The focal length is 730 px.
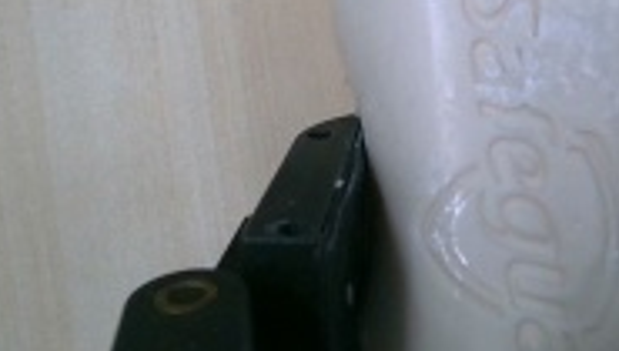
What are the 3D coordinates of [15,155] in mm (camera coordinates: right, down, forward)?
(-71, -6, 196)

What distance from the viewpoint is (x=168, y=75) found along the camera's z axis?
0.625 feet

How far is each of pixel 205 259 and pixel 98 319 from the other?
0.029 metres

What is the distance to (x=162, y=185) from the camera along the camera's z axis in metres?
0.189

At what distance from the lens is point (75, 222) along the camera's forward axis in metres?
0.192

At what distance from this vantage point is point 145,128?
0.625ft

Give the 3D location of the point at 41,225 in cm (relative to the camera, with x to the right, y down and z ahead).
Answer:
(-6.4, 1.2, 19.3)

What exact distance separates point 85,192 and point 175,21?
0.156 ft

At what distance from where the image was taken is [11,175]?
0.195 meters

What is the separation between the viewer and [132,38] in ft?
0.632

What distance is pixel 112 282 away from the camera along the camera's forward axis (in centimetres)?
19.0

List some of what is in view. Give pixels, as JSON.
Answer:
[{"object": "white soap bar", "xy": [530, 198]}]

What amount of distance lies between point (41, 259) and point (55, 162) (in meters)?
0.024

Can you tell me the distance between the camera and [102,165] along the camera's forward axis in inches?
7.55

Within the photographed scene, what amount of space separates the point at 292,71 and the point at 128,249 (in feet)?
0.192
